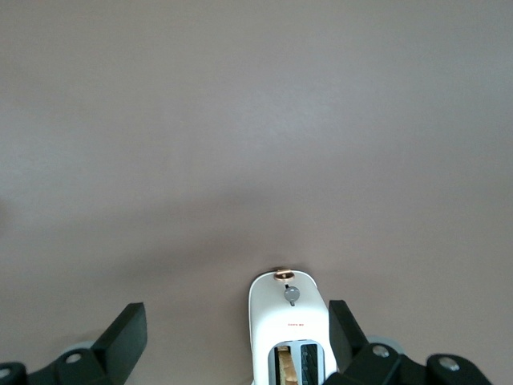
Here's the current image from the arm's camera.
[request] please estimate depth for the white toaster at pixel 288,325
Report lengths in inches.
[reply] 19.1 inches
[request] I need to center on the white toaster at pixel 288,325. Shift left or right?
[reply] right
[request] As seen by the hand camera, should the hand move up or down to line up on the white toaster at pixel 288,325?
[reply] down
